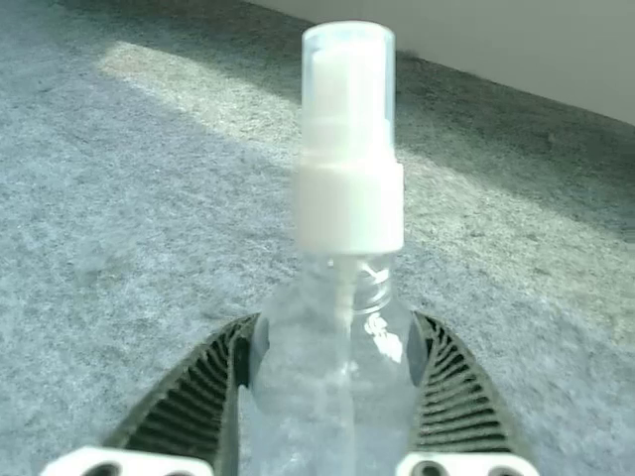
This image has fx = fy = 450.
camera-to-pixel (19,400) distance (millimeters) = 182
pixel (120,59) to pixel (19,400) dist (millimeters) = 330
sensor-to-pixel (298,369) distance (millimeters) = 105
nearest pick (pixel (567,146), pixel (211,360)) = pixel (211,360)
pixel (347,362) depth from viewpoint (millimeters) = 103
